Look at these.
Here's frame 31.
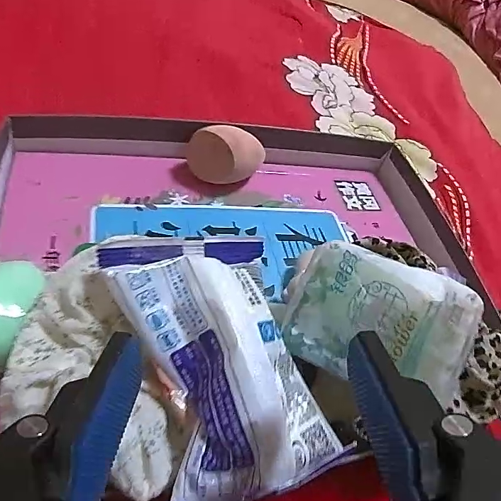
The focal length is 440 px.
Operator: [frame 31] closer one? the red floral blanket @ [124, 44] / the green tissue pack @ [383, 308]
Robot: The green tissue pack
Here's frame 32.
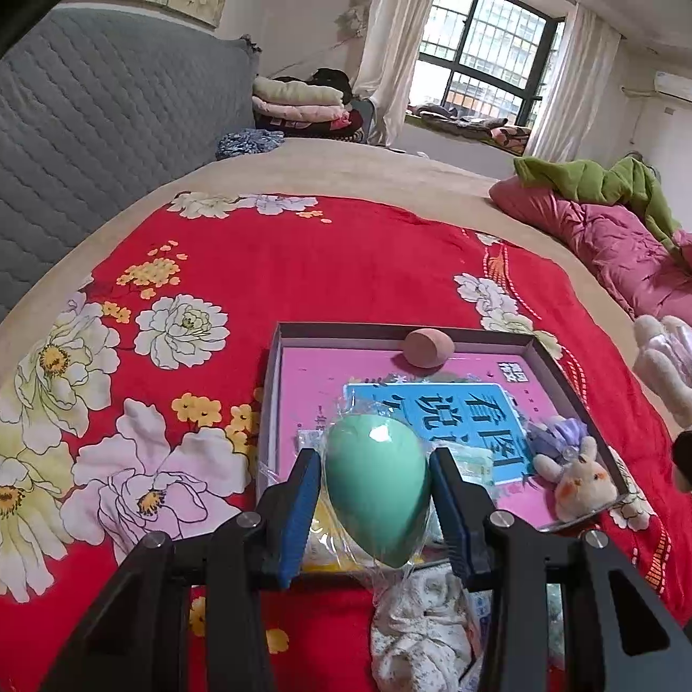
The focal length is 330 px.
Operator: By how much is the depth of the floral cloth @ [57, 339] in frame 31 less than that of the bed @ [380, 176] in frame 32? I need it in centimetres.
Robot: 76.2 cm
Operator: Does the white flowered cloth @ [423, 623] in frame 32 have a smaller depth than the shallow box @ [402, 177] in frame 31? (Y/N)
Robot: Y
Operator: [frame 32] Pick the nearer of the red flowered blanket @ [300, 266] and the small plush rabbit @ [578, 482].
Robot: The small plush rabbit
